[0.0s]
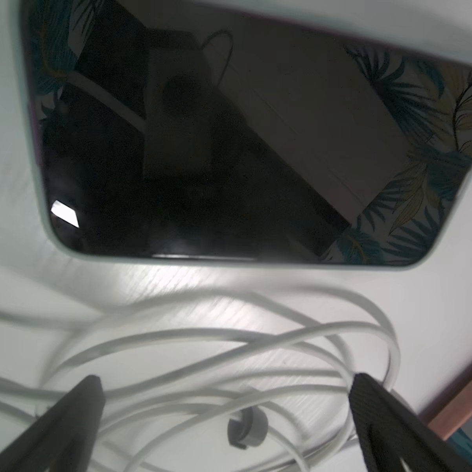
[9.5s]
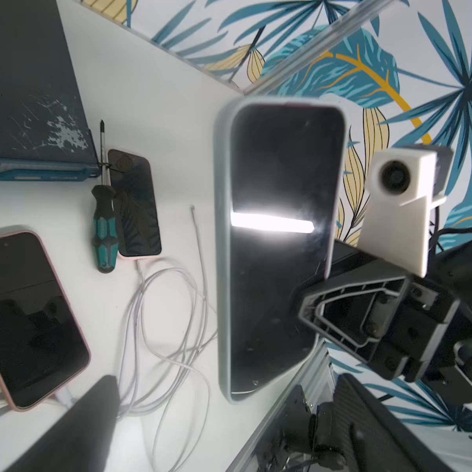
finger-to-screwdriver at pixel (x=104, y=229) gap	27.3 cm
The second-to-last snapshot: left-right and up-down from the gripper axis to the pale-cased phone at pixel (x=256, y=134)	1.0 cm to the right, 7.7 cm up
